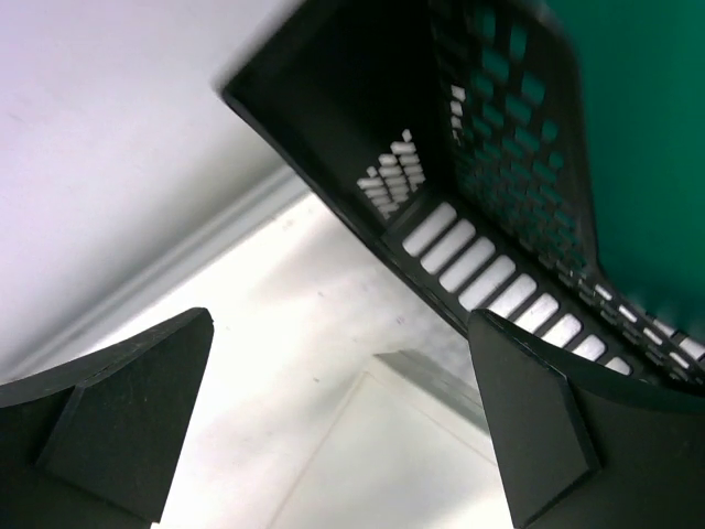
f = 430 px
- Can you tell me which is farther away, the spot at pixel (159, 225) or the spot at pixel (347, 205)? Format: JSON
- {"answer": "spot at pixel (159, 225)"}
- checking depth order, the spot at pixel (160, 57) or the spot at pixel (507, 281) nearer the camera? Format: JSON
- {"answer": "spot at pixel (160, 57)"}
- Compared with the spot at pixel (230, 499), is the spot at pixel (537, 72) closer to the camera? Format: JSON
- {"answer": true}
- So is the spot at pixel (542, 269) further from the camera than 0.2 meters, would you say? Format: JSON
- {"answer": true}
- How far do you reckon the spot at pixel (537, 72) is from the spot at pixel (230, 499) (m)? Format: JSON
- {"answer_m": 0.430}
